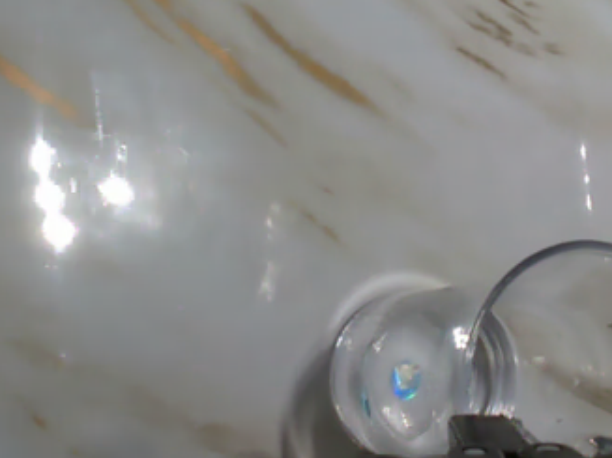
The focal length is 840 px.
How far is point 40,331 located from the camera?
31.9 cm

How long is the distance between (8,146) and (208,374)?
4.56 inches

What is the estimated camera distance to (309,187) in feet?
1.188

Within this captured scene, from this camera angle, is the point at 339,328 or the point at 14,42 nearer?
the point at 14,42

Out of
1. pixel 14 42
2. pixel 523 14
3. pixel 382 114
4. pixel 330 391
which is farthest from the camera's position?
pixel 523 14

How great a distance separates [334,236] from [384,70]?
8.0 centimetres

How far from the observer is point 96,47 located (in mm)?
339

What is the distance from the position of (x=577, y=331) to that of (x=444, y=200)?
93 mm

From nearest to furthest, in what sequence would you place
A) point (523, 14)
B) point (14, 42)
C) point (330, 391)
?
point (14, 42) < point (330, 391) < point (523, 14)

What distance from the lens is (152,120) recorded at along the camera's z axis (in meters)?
0.343

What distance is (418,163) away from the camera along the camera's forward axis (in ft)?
1.252

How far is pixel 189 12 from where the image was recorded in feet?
1.160

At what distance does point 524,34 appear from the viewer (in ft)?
1.345

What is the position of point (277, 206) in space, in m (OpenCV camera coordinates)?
(-0.012, -0.009, 0.356)

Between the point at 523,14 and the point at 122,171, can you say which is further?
the point at 523,14

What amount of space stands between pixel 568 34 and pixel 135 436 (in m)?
0.279

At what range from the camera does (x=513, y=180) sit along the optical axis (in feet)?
1.306

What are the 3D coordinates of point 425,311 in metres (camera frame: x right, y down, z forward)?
(0.053, 0.037, 0.373)

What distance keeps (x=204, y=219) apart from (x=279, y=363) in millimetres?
67

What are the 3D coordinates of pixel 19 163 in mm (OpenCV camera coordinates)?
(-107, -25, 324)

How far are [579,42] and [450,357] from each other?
0.174 metres

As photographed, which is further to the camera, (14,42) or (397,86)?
(397,86)

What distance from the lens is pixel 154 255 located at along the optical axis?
33.6 cm
